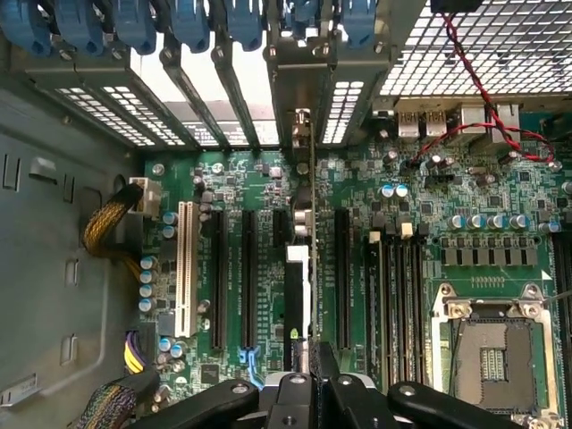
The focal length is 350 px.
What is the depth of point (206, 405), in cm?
9.1
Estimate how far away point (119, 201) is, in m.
0.179
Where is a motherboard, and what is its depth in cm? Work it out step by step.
Pixel: (438, 259)
Opposite edges: (144, 258), (559, 287)
Size in pixels = sqrt((559 - 144)^2 + (287 - 258)^2) = 416 px
Actual size: about 27.2 cm
Distance = focal length * actual size / size in pixels = 350 * 27.2 / 416 = 22.9 cm
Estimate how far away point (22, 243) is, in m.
0.147
